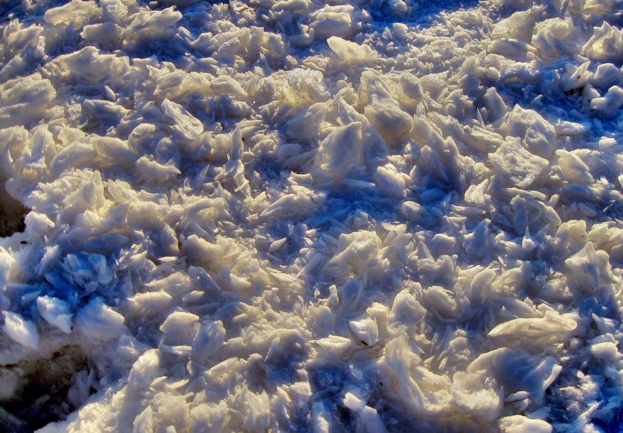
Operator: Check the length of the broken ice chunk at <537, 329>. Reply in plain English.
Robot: About 110 mm.
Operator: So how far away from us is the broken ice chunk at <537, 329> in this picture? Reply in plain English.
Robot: Maybe 1024 mm.
